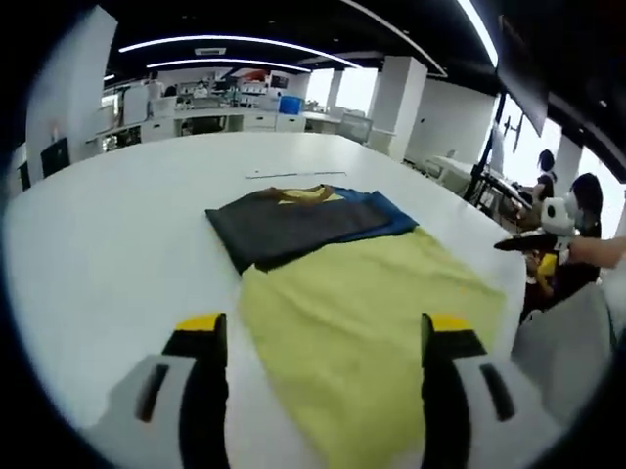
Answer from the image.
distance camera to the point at x=464, y=334:
7 centimetres
camera-to-point at x=457, y=119 distance:
353 centimetres
range to the point at x=177, y=207:
30 centimetres
sensor-to-point at x=308, y=72 distance:
583 centimetres
camera depth of the point at x=320, y=256:
26 centimetres
